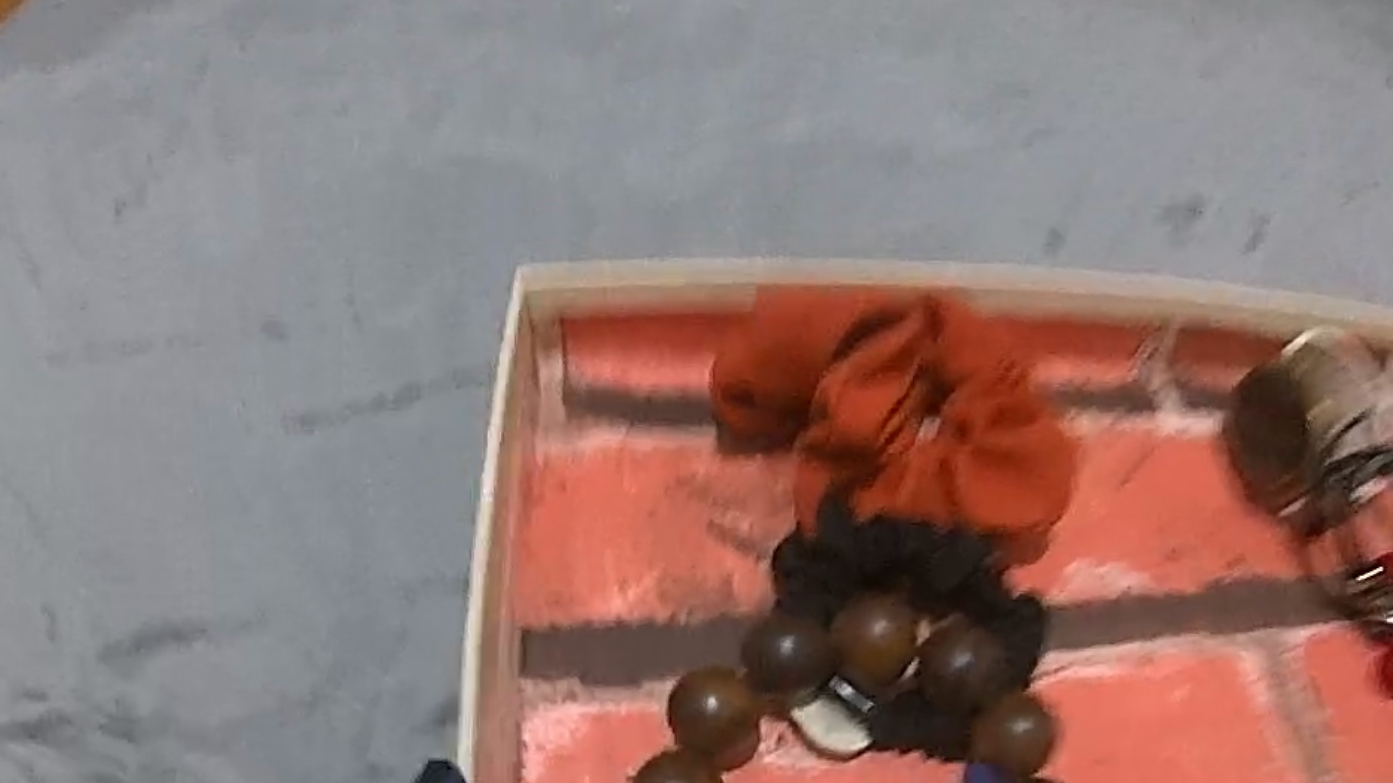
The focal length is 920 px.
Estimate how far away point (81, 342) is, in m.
0.280
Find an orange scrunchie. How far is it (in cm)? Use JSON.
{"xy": [912, 404], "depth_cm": 22.7}
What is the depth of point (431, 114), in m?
0.372
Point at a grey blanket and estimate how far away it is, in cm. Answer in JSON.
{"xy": [24, 600], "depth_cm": 21.4}
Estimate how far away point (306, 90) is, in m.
0.391
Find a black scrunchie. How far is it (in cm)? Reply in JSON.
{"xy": [944, 573], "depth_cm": 20.4}
